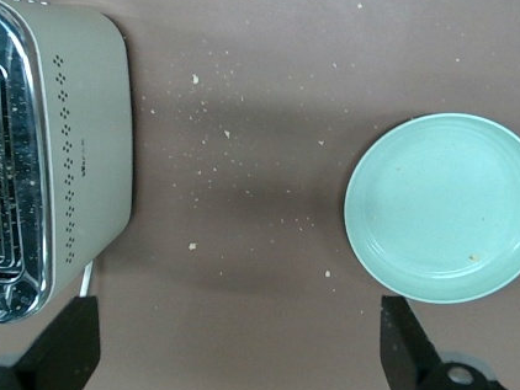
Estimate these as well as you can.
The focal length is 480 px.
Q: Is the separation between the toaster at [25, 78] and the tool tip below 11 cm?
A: No
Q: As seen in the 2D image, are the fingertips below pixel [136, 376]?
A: No
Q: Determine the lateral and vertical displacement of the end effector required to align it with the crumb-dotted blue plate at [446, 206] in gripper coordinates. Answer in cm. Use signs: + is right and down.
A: [+19.0, +4.9]
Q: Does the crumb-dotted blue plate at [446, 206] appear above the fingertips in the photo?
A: Yes
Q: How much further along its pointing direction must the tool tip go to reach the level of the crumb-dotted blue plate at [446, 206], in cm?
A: 32.2
